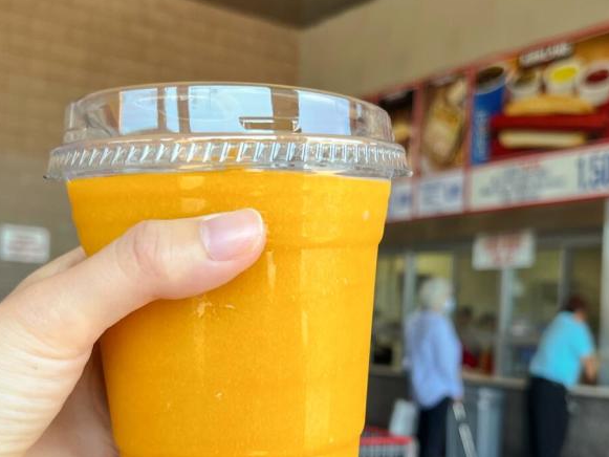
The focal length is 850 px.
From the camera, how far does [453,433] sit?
787cm

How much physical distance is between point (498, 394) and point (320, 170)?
7.59 metres

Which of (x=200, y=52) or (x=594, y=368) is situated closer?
(x=594, y=368)

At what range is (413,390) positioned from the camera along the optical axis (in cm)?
685

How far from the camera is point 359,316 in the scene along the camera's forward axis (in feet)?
2.45

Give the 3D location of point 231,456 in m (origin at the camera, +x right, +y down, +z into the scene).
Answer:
(-0.06, 0.19, 0.68)

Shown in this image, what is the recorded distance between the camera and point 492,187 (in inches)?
313

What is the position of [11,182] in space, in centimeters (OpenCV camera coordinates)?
(-290, -44, 858)

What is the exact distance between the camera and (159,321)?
70 centimetres

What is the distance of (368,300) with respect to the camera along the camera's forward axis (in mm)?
778

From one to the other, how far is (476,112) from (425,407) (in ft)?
9.83

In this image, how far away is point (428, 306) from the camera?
6792 mm

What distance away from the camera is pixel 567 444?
7.16m

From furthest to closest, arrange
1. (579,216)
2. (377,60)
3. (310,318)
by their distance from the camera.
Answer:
(377,60), (579,216), (310,318)

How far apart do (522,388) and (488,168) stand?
209 centimetres

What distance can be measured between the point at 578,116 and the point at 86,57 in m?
4.97

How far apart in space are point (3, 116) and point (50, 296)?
8.37 meters

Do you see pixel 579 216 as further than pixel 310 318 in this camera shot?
Yes

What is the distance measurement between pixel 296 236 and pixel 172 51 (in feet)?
29.8

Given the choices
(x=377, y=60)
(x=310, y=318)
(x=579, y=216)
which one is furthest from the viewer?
(x=377, y=60)

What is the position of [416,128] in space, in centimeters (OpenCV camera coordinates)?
(117, -104, 887)

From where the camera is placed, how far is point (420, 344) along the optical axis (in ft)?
22.2
